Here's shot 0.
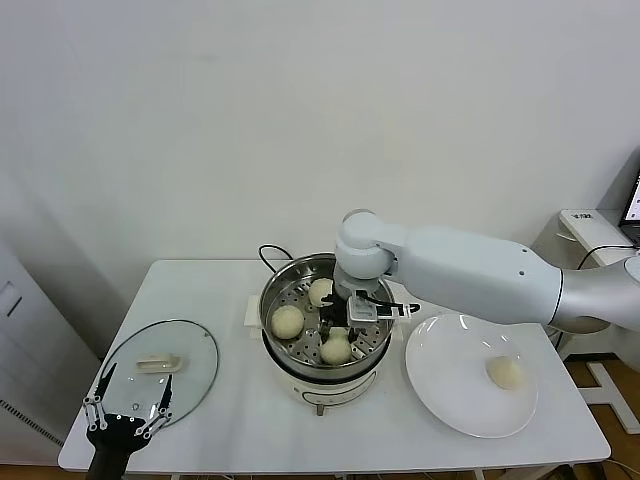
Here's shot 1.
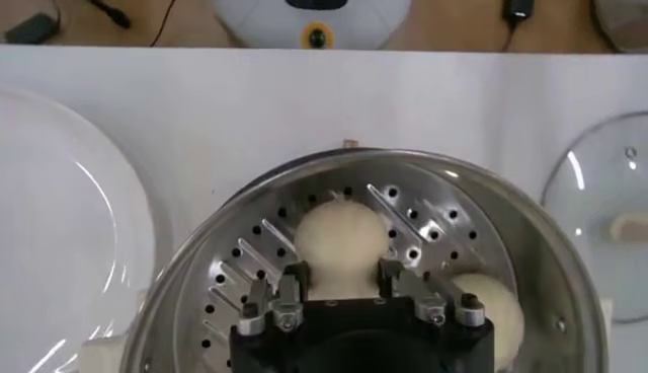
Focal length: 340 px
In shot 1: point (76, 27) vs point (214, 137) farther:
Point (76, 27).
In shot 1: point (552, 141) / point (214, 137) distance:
16.6in.
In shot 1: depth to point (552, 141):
16.9in.
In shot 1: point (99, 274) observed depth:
14.9in.
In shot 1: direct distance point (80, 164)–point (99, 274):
4.9in.
